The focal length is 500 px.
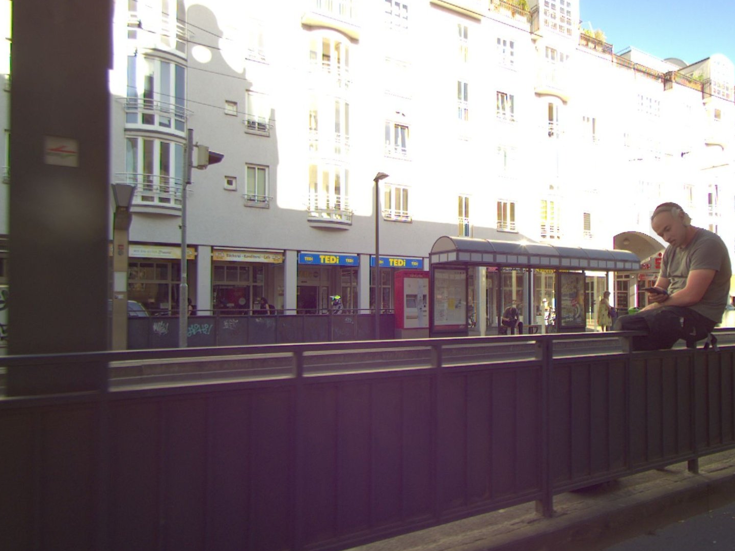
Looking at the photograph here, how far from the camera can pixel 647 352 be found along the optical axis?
9.99 ft

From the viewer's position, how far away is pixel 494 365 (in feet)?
37.0

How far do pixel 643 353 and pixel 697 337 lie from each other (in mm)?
381

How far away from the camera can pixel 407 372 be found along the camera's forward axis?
33.7 ft

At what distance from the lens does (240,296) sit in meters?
26.4

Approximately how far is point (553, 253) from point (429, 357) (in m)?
5.86

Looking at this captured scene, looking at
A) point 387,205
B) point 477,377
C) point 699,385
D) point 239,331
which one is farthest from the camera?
point 387,205

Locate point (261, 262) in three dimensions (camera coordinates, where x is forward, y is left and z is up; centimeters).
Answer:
(2286, 474, 55)

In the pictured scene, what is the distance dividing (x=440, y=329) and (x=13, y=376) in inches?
396

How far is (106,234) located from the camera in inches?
73.9

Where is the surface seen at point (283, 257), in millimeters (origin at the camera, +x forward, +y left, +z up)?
(20188, 3279, 673)

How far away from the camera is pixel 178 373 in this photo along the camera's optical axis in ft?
31.2

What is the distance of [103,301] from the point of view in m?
1.85

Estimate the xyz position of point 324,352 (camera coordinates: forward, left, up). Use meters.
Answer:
(11.02, 0.92, -1.63)

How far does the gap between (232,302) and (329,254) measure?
19.7ft

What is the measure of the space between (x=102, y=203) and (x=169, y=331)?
33.7ft

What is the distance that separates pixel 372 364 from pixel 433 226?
13439 millimetres

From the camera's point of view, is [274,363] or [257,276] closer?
[274,363]

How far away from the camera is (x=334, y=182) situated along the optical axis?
22804 mm

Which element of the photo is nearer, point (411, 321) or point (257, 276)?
point (411, 321)

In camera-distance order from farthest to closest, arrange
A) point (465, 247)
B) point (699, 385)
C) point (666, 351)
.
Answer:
point (465, 247) → point (699, 385) → point (666, 351)

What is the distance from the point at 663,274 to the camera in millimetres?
3458
